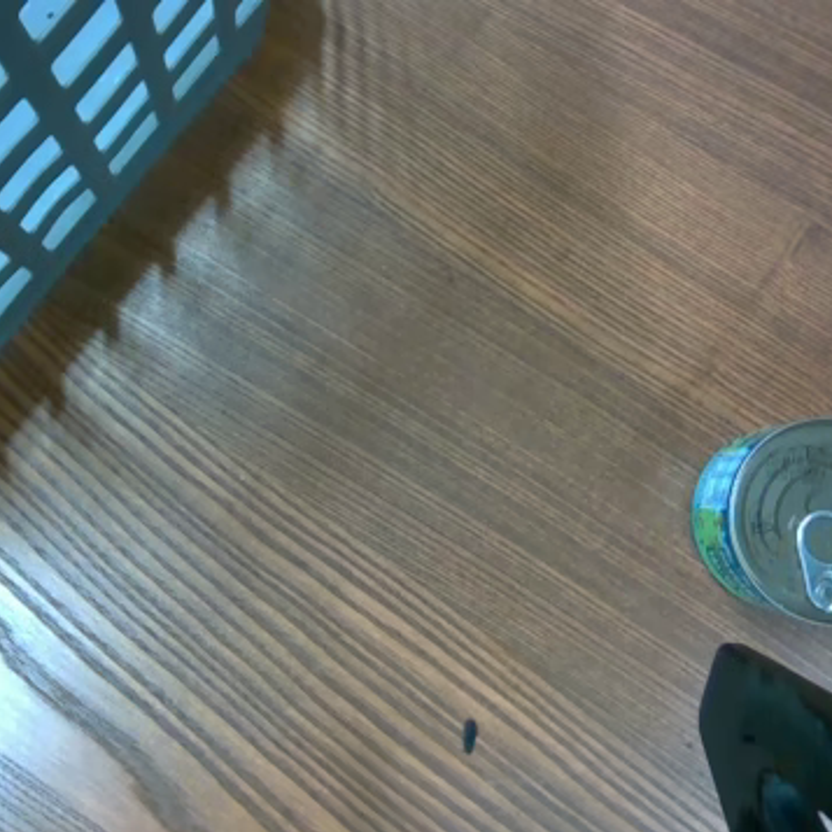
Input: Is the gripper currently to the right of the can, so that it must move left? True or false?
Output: False
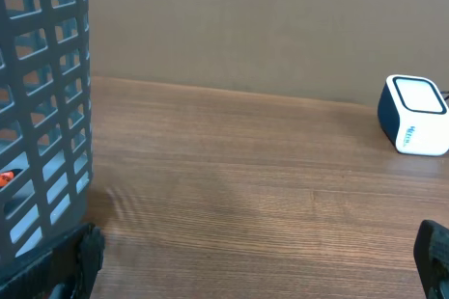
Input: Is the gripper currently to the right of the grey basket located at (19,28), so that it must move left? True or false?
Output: True
